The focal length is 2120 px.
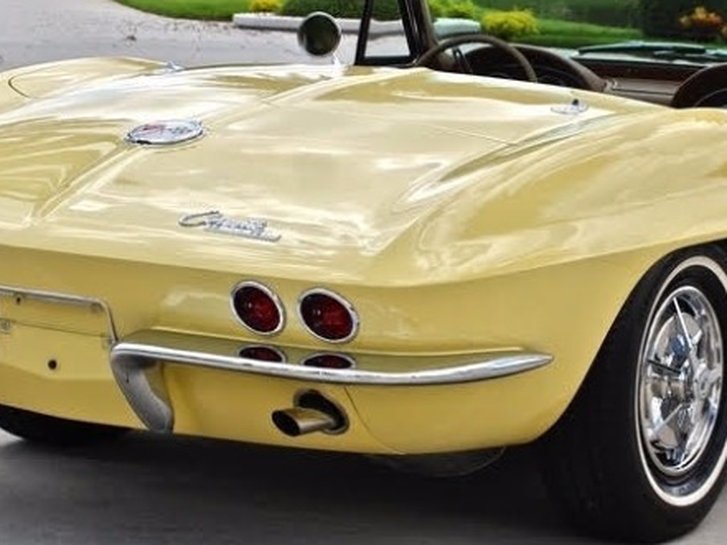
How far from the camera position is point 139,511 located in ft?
16.3

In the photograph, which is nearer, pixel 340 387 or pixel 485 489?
pixel 340 387

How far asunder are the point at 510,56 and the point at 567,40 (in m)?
0.30

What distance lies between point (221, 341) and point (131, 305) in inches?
8.2

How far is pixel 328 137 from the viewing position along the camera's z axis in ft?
15.4

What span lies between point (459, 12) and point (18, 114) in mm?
1557

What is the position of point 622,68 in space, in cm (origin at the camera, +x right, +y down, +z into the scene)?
(75, -59, 613)

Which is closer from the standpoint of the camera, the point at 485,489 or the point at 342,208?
the point at 342,208

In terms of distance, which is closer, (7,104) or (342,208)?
(342,208)

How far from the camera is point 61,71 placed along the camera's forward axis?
5.86m

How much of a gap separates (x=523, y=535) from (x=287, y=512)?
56 cm

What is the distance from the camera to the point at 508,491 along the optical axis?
518cm

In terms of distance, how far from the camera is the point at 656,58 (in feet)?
19.9

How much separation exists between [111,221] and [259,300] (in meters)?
0.43

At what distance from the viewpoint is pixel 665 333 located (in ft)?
15.2

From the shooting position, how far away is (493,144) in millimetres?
4612

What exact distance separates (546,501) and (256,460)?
78 centimetres

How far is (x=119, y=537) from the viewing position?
475 cm

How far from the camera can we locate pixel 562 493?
15.1ft

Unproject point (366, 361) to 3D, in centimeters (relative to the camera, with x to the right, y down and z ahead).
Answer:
(1, 17, 408)

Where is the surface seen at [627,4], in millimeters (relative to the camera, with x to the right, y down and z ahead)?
(747, -762, 5972)
